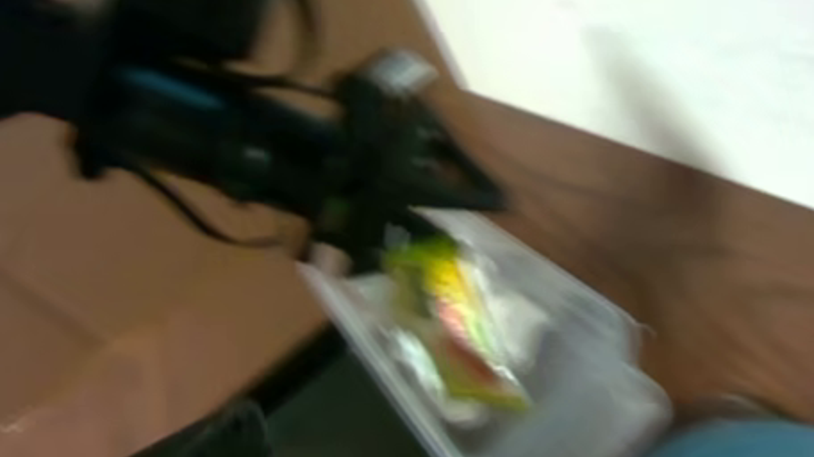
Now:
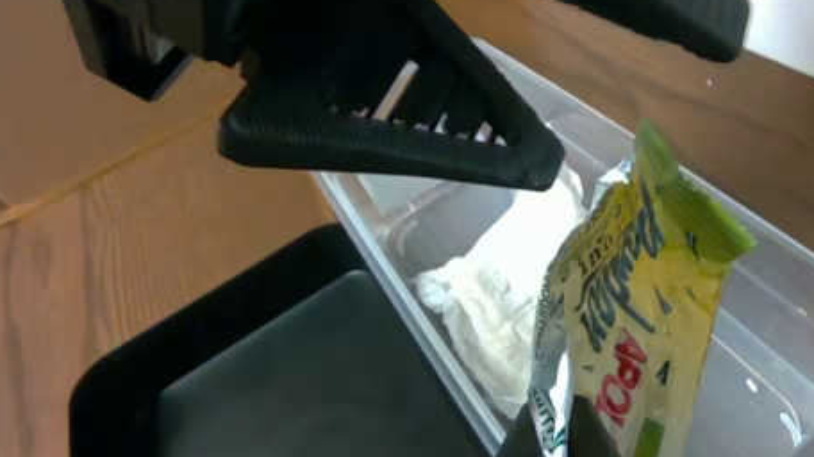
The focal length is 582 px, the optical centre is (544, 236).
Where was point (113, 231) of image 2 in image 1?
[181, 350]
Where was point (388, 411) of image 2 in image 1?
[377, 437]
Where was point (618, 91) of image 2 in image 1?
[531, 189]
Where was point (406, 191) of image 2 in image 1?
[382, 287]
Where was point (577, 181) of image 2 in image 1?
[484, 262]
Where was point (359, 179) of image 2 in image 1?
[346, 284]
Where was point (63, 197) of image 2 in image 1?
[142, 331]
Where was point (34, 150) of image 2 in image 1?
[120, 299]
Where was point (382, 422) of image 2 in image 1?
[373, 444]
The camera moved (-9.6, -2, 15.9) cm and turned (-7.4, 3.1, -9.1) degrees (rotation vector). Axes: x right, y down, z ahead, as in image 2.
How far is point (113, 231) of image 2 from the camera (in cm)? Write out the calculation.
In image 1: (181, 350)
Lens distortion: small
Without the rotation = (181, 350) rotated by (7.4, -3.1, 9.1) degrees = (132, 214)
Parallax in x = 132 - 113 = 19 px
Pixels from centre = 132 - 544 = -412 px
Depth = (focal length * move right - pixels from centre * move ahead) / parallax = (582 * (-9.6) - (-412) * 15.9) / 19 = (-5587.2 - (-6550.8)) / 19 = 963.6 / 19 = 50.7 cm
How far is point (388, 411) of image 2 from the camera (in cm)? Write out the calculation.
In image 1: (377, 437)
Lens distortion: small
Without the rotation = (377, 437) rotated by (7.4, -3.1, 9.1) degrees = (325, 329)
Parallax in y = 329 - 411 = -82 px
Pixels from centre = 329 - 236 = 93 px
Depth = (focal length * move down - pixels from centre * move ahead) / parallax = (582 * (-2) - 93 * 15.9) / (-82) = (-1164 - 1478.7) / (-82) = -2642.7 / (-82) = 32.2 cm
